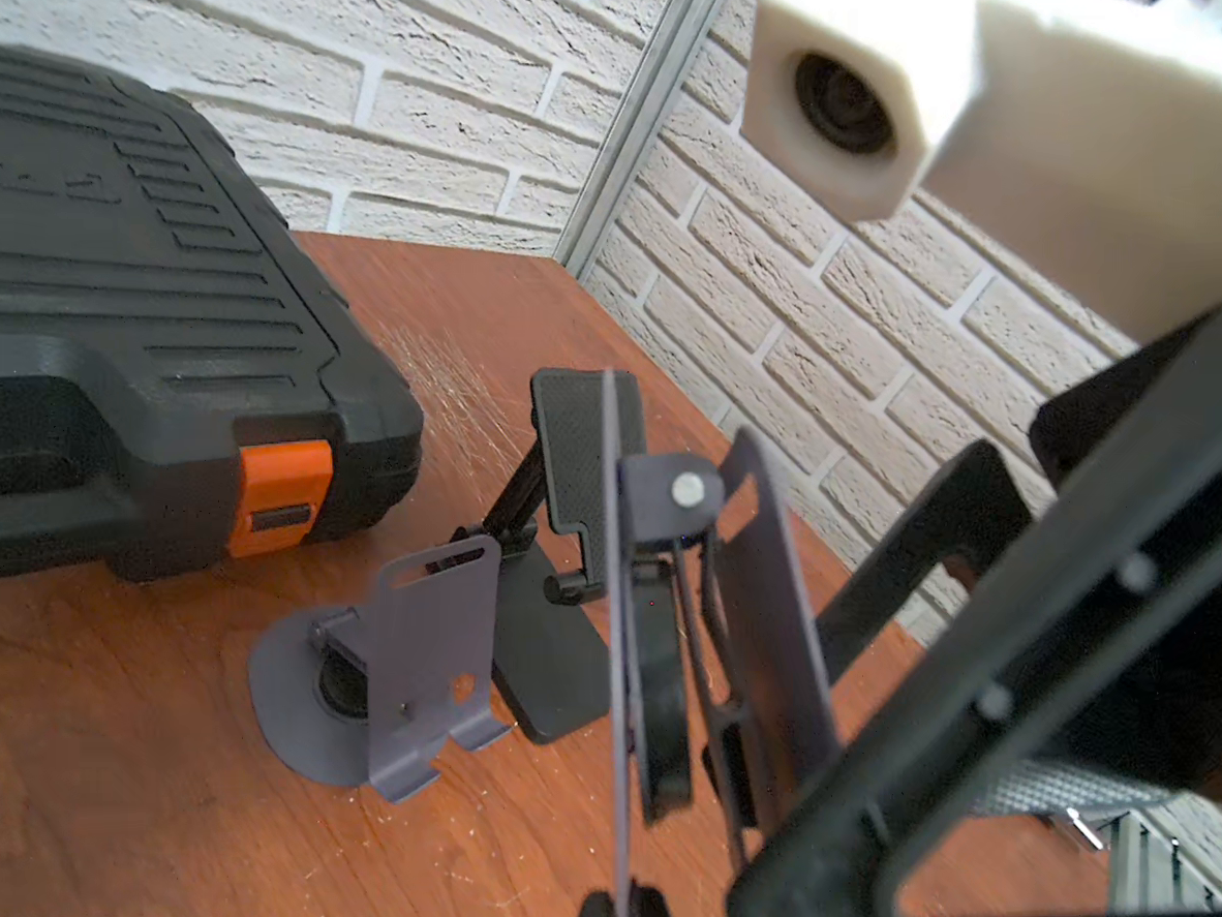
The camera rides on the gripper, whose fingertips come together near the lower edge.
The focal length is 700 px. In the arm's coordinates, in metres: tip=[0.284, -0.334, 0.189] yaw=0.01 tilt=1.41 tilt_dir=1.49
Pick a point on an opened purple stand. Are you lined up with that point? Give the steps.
Opened purple stand: pixel (392, 670)
Going straight down, the gripper lands at: (628, 911)
Gap right in the picture ~ -0.029 m
Gap up in the picture ~ 0.117 m
Picture right, in the arm's axes = (cos(yaw), sin(yaw)) = (cos(0.01), sin(0.01)) = (1.000, 0.010)
Picture up, in the arm's axes = (-sin(yaw), cos(yaw)) = (-0.010, 1.000)
Move = gap right * picture right + gap up * picture up = -0.029 * (1.000, 0.010) + 0.117 * (-0.010, 1.000) = (-0.030, 0.117) m
Target = tip + move = (0.284, -0.334) + (-0.030, 0.117) = (0.254, -0.217) m
Distance to move = sqrt((-0.030)**2 + 0.117**2) = 0.121 m
Lined up (within 0.02 m)? 0.121 >= 0.02, so no
